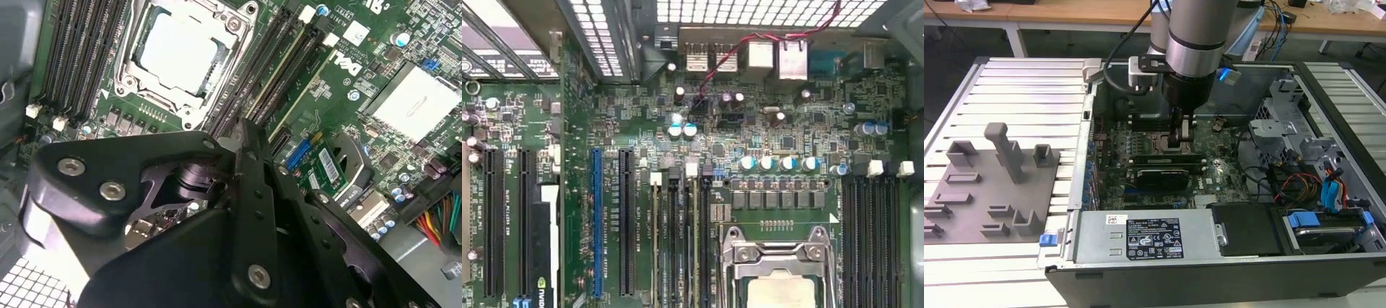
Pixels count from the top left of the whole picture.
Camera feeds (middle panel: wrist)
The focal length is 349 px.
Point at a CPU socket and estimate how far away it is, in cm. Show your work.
Location: (782, 306)
Opposite edges: (723, 294), (835, 294)
Span in pixels = 835 - 723 = 112 px
Actual span: about 7.2 cm
Distance from the camera = focal length * actual span / span in pixels = 349 * 7.2 / 112 = 22.4 cm
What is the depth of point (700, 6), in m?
0.17
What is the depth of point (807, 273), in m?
0.22
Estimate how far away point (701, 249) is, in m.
0.22
